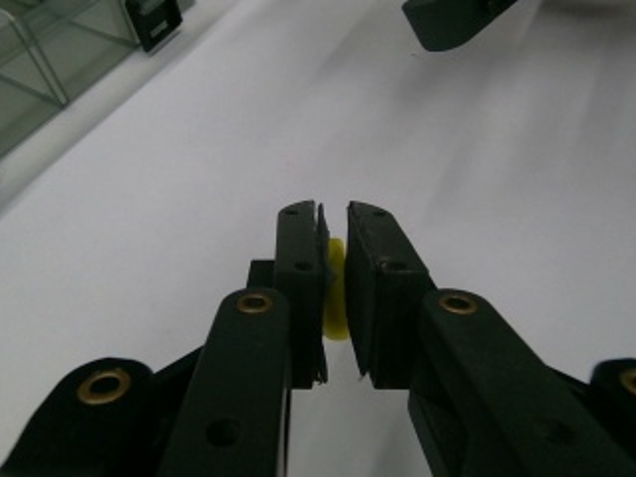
How far back from the lens is the small yellow bead at <336, 299>? (Unit: inches) Round it.
4
If I'm looking through this camera, how far away is the spot at <414, 20>? (Unit: inches) Round it.
5
For the spot at <287, 102> and the spot at <428, 324>, whose distance to the camera is larger?
spot at <287, 102>
How much distance separates the camera from the spot at <58, 209>? (Unit: inches) Round it.
6
